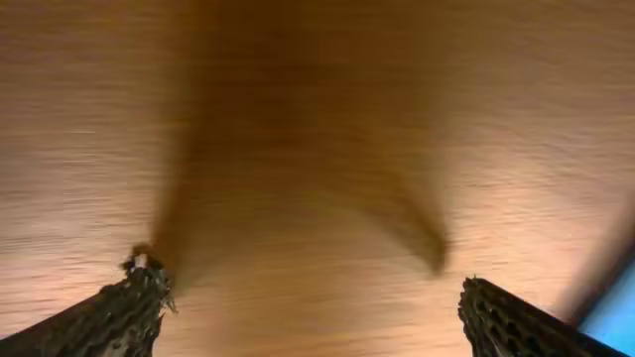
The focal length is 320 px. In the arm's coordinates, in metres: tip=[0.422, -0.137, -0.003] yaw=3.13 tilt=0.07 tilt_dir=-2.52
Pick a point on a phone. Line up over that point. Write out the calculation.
Phone: pixel (617, 317)
Where the gripper would land: (313, 271)
Offset right in the image ≈ 0.111 m
Offset up in the image ≈ -0.023 m
Image right, in the arm's axes = (cos(yaw), sin(yaw)) = (cos(3.13), sin(3.13)) = (-1.000, 0.012)
Image up, in the arm's axes = (-sin(yaw), cos(yaw)) = (-0.012, -1.000)
Move = offset right · image right + offset up · image up = 0.111 · (-1.000, 0.012) + (-0.023) · (-0.012, -1.000) = (-0.111, 0.024) m
New position = tip + move = (0.422, -0.137) + (-0.111, 0.024) = (0.311, -0.113) m
Distance to move = √((-0.111)² + 0.024²) = 0.114 m
Lined up before moving (within 0.02 m)? 0.114 ≥ 0.02, so no
